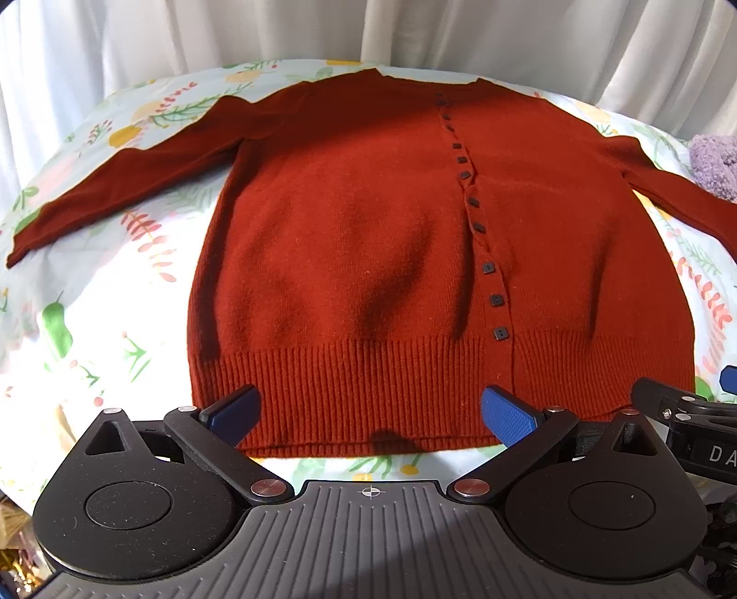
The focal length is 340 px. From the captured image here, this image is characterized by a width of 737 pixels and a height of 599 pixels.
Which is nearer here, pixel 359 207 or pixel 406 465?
pixel 406 465

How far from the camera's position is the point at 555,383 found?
217 millimetres

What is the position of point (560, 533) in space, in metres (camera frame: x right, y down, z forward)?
(0.033, 0.040, 0.044)

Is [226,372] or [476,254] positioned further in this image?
[476,254]

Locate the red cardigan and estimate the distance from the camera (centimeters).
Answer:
(368,257), 26.1 centimeters

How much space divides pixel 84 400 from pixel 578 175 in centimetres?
54.1

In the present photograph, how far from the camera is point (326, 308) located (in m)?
0.24

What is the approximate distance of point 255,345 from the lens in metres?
0.23

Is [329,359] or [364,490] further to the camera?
[329,359]

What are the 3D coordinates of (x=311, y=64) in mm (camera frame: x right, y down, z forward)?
(-99, -404, 474)

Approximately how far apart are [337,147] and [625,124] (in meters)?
0.54

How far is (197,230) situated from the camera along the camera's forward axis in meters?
0.29

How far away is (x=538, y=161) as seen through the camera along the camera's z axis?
13.41 inches

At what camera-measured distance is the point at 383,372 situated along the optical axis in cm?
21.9

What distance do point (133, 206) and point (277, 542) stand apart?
1.261ft

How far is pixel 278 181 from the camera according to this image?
310mm

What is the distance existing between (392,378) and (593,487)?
0.17 meters

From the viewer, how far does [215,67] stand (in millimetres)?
500
